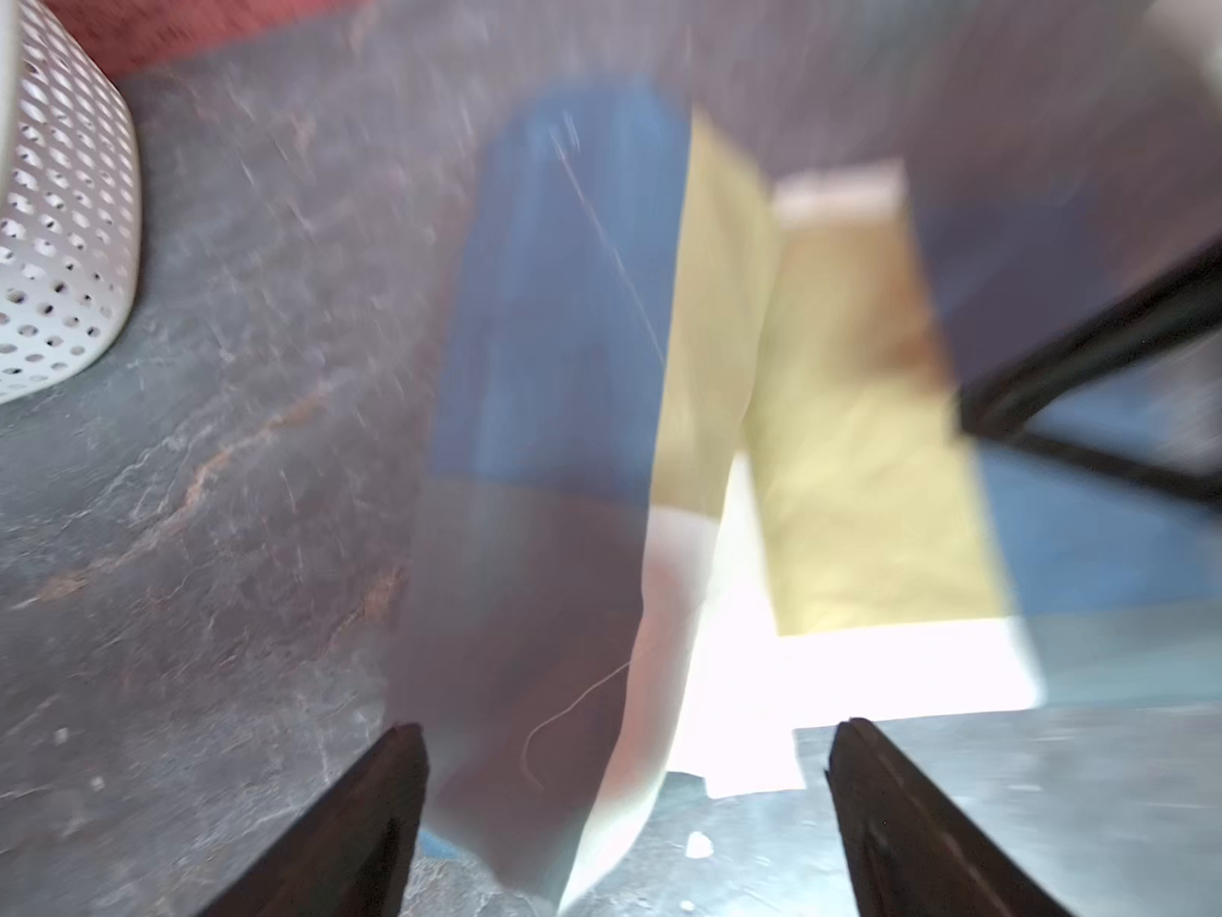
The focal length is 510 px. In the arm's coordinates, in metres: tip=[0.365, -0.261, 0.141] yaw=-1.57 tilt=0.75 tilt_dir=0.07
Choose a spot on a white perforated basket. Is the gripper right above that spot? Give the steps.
White perforated basket: pixel (20, 189)
Going straight down, the gripper lands at: (650, 669)
Error right in the picture ≈ -0.269 m
Error up in the picture ≈ 0.187 m
Picture right, in the arm's axes = (cos(yaw), sin(yaw)) = (cos(-1.57), sin(-1.57)) = (0.001, -1.000)
Picture up, in the arm's axes = (-sin(yaw), cos(yaw)) = (1.000, 0.001)
Move = error right · picture right + error up · picture up = -0.269 · (0.001, -1.000) + 0.187 · (1.000, 0.001) = (0.187, 0.269) m
Target = tip + move = (0.365, -0.261) + (0.187, 0.269) = (0.552, 0.008) m
Length of the move = √(0.187² + 0.269²) = 0.328 m
Lined up (within 0.02 m)? 0.328 ≥ 0.02, so no
